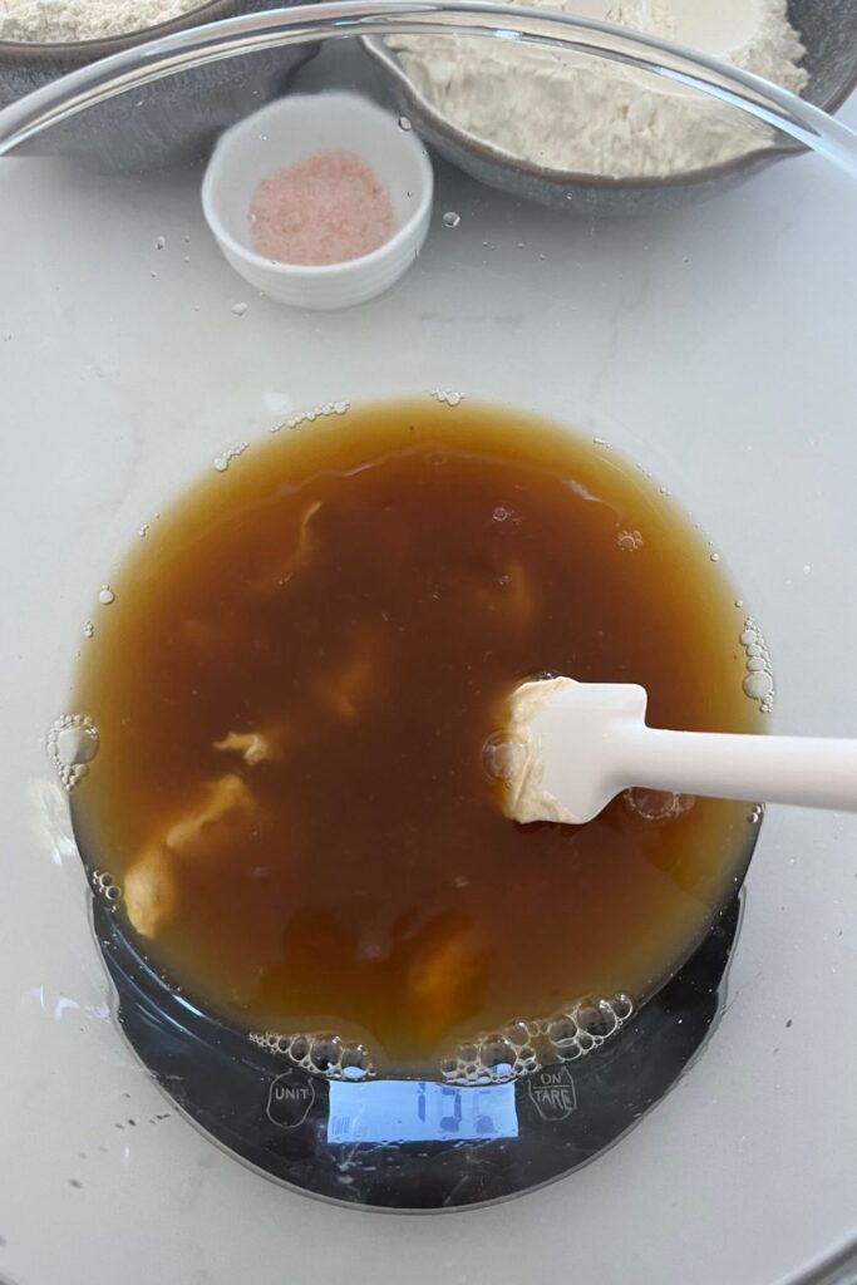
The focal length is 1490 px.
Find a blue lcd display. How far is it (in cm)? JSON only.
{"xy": [420, 1112], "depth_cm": 41.6}
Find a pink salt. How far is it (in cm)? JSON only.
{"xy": [320, 211], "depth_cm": 48.2}
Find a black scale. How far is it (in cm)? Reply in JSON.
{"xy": [413, 1112], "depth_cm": 41.6}
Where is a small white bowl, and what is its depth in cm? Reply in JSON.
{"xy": [295, 144], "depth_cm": 47.4}
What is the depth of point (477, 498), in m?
0.49
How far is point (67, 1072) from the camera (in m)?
0.40
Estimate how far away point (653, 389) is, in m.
0.49
